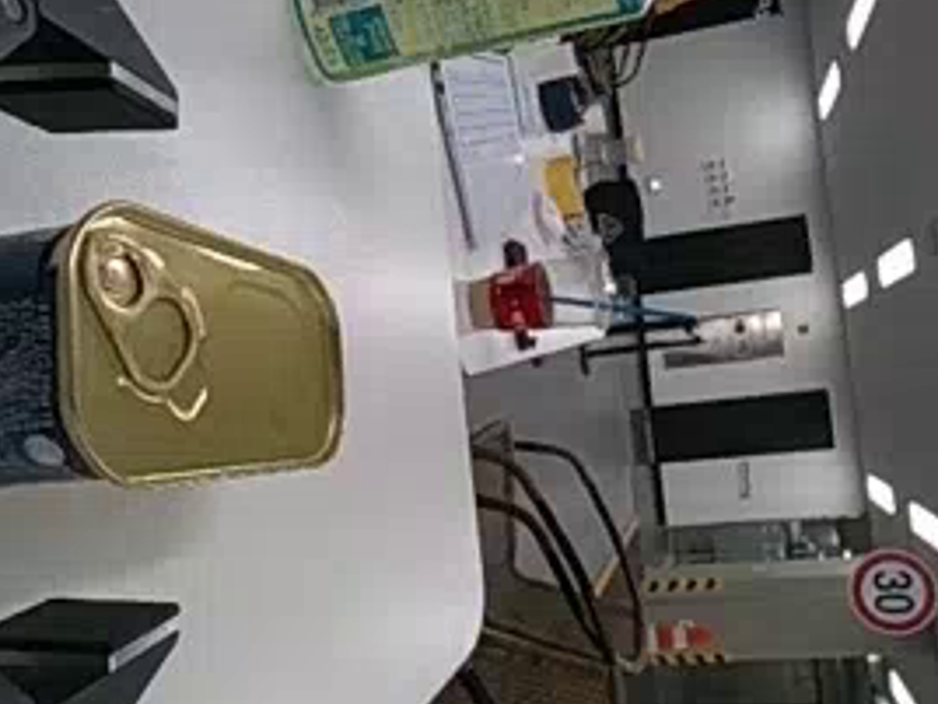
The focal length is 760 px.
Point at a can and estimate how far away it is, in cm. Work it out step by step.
Location: (120, 341)
Edge pixels: (113, 204), (119, 481)
Apparent span = sqrt((119 - 113)**2 + (481 - 204)**2) = 277 px
Real span ~ 5.3 cm
Distance = focal length * real span / apparent span = 760 * 5.3 / 277 = 14.5 cm
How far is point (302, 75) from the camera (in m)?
0.335
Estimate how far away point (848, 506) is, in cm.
856.4
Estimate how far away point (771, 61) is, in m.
8.134
